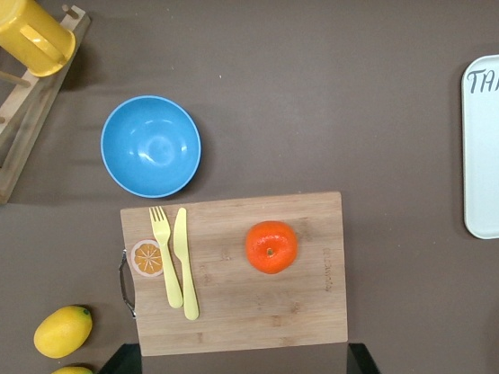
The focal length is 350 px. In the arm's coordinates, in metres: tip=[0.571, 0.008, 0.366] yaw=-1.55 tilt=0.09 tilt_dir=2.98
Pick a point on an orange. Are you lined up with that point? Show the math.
Orange: at (271, 244)
Spot straight below the gripper: (263, 221)
Error right in the picture ≈ 0.010 m
Error up in the picture ≈ -0.025 m
Picture right, in the arm's axes = (cos(yaw), sin(yaw)) = (cos(-1.55), sin(-1.55)) = (0.021, -1.000)
Picture up, in the arm's axes = (-sin(yaw), cos(yaw)) = (1.000, 0.021)
Move = error right × picture right + error up × picture up = 0.010 × (0.021, -1.000) + (-0.025) × (1.000, 0.021) = (-0.025, -0.011) m
Target = tip + move = (0.571, 0.008) + (-0.025, -0.011) = (0.546, -0.003) m
Length of the move = √((-0.025)² + (-0.011)²) = 0.027 m
Lined up (within 0.02 m)? 0.027 ≥ 0.02, so no
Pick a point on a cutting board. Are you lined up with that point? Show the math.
Cutting board: at (253, 309)
Spot straight below the gripper: (263, 221)
Error right in the picture ≈ -0.021 m
Error up in the picture ≈ -0.142 m
Picture right, in the arm's axes = (cos(yaw), sin(yaw)) = (cos(-1.55), sin(-1.55)) = (0.021, -1.000)
Picture up, in the arm's axes = (-sin(yaw), cos(yaw)) = (1.000, 0.021)
Move = error right × picture right + error up × picture up = -0.021 × (0.021, -1.000) + (-0.142) × (1.000, 0.021) = (-0.142, 0.018) m
Target = tip + move = (0.571, 0.008) + (-0.142, 0.018) = (0.429, 0.026) m
Length of the move = √((-0.142)² + 0.018²) = 0.143 m
Lined up (within 0.02 m)? 0.143 ≥ 0.02, so no
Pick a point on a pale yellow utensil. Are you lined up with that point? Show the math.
Pale yellow utensil: at (161, 228)
Spot straight below the gripper: (263, 221)
Error right in the picture ≈ -0.152 m
Error up in the picture ≈ -0.011 m
Picture right, in the arm's axes = (cos(yaw), sin(yaw)) = (cos(-1.55), sin(-1.55)) = (0.021, -1.000)
Picture up, in the arm's axes = (-sin(yaw), cos(yaw)) = (1.000, 0.021)
Move = error right × picture right + error up × picture up = -0.152 × (0.021, -1.000) + (-0.011) × (1.000, 0.021) = (-0.014, 0.152) m
Target = tip + move = (0.571, 0.008) + (-0.014, 0.152) = (0.557, 0.160) m
Length of the move = √((-0.014)² + 0.152²) = 0.153 m
Lined up (within 0.02 m)? 0.153 ≥ 0.02, so no
